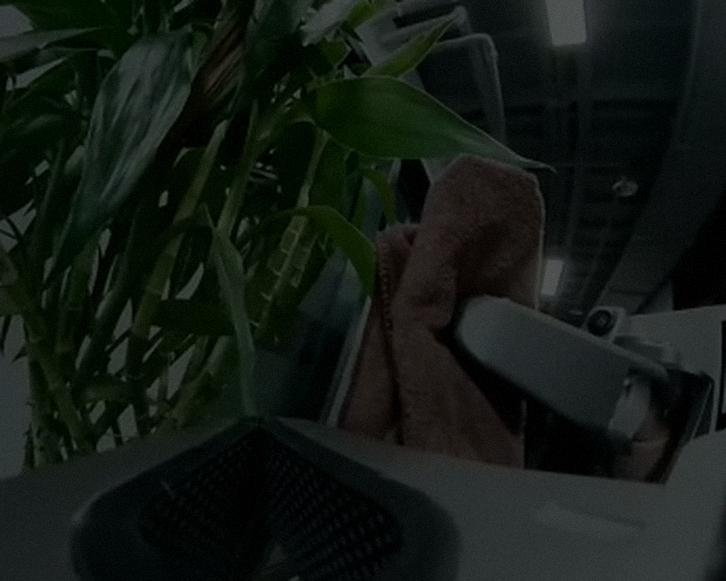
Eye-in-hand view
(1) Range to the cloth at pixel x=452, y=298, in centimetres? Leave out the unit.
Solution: 12.0
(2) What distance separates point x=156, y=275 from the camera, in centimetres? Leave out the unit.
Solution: 18.1
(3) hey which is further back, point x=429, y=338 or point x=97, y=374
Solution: point x=97, y=374
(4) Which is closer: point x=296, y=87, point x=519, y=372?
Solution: point x=519, y=372
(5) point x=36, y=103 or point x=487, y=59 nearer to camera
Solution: point x=36, y=103
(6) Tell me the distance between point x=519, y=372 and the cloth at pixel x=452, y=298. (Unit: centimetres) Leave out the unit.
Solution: 3.7
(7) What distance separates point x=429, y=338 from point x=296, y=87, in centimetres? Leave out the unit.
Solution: 26.5
